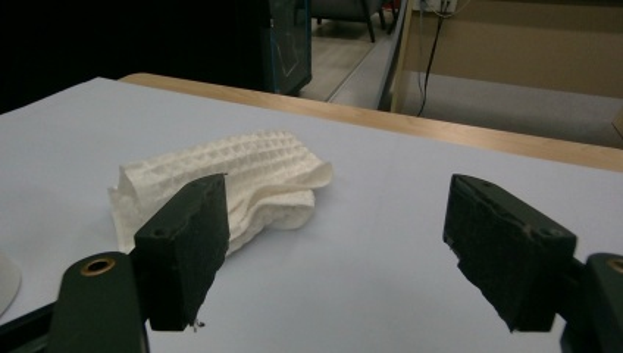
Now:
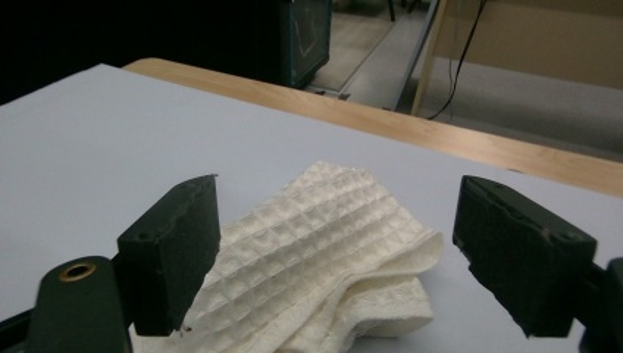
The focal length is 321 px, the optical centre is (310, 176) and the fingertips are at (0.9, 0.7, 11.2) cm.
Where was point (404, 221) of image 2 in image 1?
[311, 160]
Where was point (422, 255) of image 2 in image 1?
[316, 177]
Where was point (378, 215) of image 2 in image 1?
[290, 156]
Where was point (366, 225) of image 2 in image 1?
[280, 162]
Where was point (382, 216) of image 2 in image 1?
[294, 158]
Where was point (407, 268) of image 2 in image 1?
[304, 185]
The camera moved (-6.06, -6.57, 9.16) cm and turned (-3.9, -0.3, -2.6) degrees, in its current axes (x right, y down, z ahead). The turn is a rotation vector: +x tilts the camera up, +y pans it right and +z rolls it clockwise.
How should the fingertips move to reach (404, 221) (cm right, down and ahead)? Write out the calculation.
Same point in image 1: (311, 160)
Lens distortion: small
Without the rotation = (311, 160) rotated by (3.9, 0.3, 2.6) degrees = (314, 138)
Parallax in x = 314 - 404 = -90 px
Pixels from centre = 314 - 310 = 4 px
Depth = (focal length * move right - pixels from centre * move ahead) / parallax = (321 * (-6.06) - 4 * 9.16) / (-90) = (-1945.26 - 36.64) / (-90) = -1981.9 / (-90) = 22.0 cm
Right of the camera = (x - centre x) * depth / focal length = (404 - 310) * 22.0 / 321 = 6.4 cm
Down from the camera = (y - centre y) * depth / focal length = (221 - 176) * 22.0 / 321 = 3.1 cm
Offset = (right, down, depth) - fingertips = (6.4, 3.1, 22.0) - (0.9, 0.7, 11.2) = (5.5, 2.4, 10.8) cm
Is that point where the fingertips would close? no
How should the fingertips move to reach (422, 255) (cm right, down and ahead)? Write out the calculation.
Same point in image 1: (316, 177)
Lens distortion: small
Without the rotation = (316, 177) rotated by (3.9, 0.3, 2.6) degrees = (318, 155)
Parallax in x = 318 - 422 = -104 px
Pixels from centre = 318 - 310 = 8 px
Depth = (focal length * move right - pixels from centre * move ahead) / parallax = (321 * (-6.06) - 8 * 9.16) / (-104) = (-1945.26 - 73.28) / (-104) = -2018.54 / (-104) = 19.4 cm
Right of the camera = (x - centre x) * depth / focal length = (422 - 310) * 19.4 / 321 = 6.8 cm
Down from the camera = (y - centre y) * depth / focal length = (255 - 176) * 19.4 / 321 = 4.8 cm
Offset = (right, down, depth) - fingertips = (6.8, 4.8, 19.4) - (0.9, 0.7, 11.2) = (5.9, 4.1, 8.2) cm
Is that point where the fingertips would close? no
